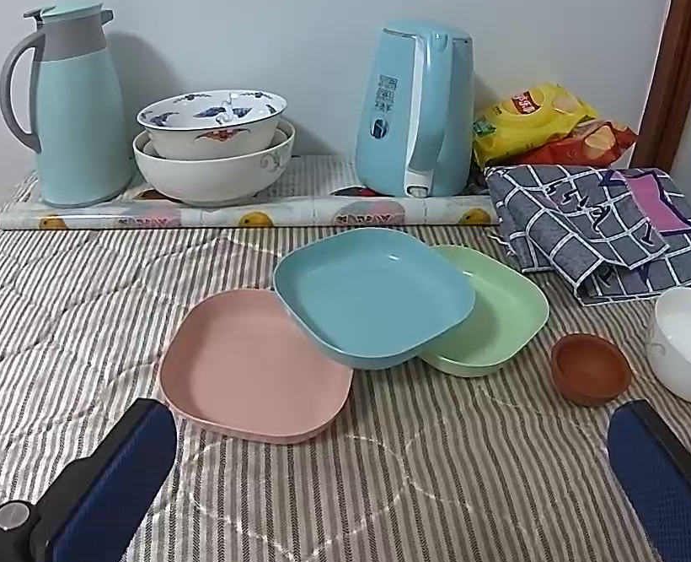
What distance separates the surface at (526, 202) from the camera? Looks like 518 millimetres.
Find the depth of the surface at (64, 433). Roughly 341 millimetres.
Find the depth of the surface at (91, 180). Estimated at 571 millimetres.
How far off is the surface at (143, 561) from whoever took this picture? The depth is 274 millimetres.
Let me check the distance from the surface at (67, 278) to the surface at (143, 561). 315 millimetres
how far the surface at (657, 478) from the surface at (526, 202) Somewhere around 473 millimetres.
